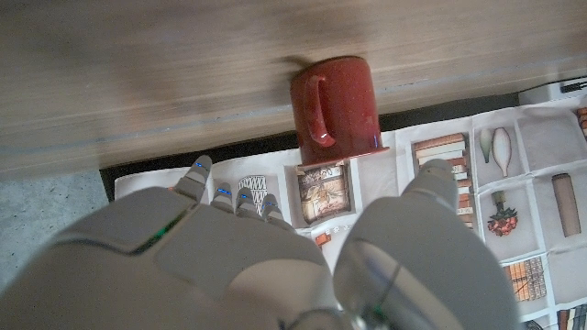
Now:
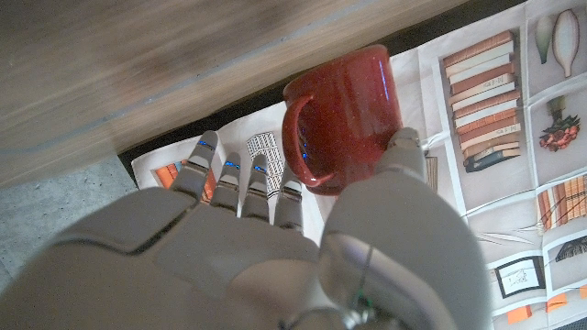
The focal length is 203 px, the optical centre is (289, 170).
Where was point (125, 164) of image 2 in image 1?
[104, 180]
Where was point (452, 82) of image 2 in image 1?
[420, 163]
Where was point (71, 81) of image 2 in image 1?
[119, 104]
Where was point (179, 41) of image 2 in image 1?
[220, 94]
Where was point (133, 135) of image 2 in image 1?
[129, 154]
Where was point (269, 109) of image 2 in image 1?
[265, 155]
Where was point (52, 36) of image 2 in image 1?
[135, 75]
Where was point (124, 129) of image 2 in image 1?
[126, 148]
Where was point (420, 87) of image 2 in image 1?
[395, 162]
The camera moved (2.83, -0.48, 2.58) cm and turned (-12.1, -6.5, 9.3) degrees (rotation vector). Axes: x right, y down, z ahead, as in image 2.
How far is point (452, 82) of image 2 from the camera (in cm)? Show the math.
Match in image 1: (420, 163)
Lens distortion: small, but non-square pixels can throw off triangulation
Depth ≈ 44.4 cm
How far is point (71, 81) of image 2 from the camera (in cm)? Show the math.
Match in image 1: (119, 104)
Lens distortion: small, but non-square pixels can throw off triangulation
Depth ≈ 15.5 cm
